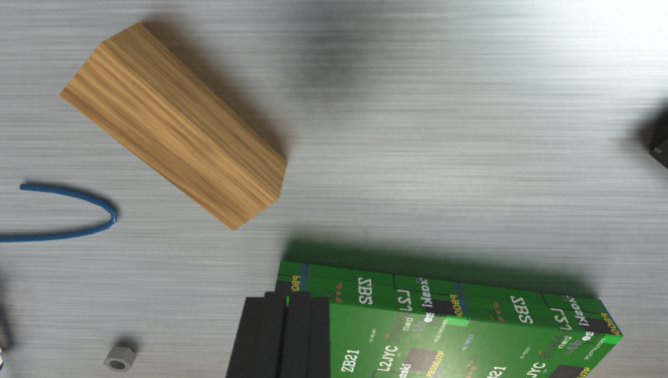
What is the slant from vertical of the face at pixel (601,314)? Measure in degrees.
0
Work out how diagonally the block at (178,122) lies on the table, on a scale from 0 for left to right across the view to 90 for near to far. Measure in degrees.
50
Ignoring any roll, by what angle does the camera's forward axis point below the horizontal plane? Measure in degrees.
55
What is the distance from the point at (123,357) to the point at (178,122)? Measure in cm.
19.8
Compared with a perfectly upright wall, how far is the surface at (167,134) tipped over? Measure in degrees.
90
